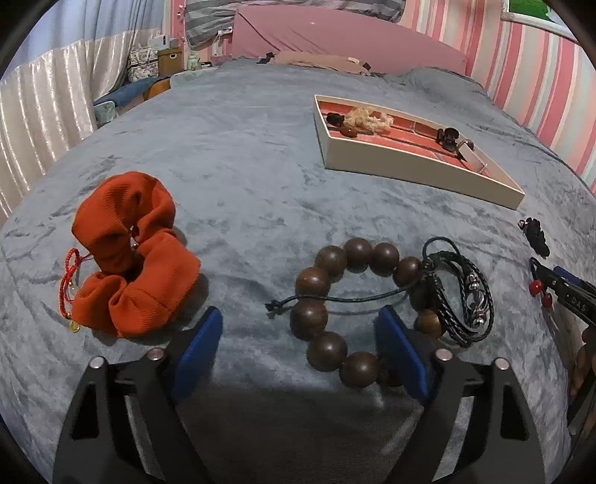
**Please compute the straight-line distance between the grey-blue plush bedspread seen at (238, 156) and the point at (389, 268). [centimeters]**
Around 18.8 cm, point to point.

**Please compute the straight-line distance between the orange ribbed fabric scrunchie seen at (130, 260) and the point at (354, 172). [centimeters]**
Around 21.6 cm, point to point.

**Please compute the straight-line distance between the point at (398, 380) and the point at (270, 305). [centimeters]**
Around 7.7 cm, point to point.

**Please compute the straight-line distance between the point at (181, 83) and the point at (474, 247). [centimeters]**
Around 199.7 cm, point to point.

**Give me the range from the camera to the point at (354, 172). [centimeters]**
22.9 cm, roughly.

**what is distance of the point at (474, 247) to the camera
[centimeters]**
Roughly 16.8 cm from the viewpoint.

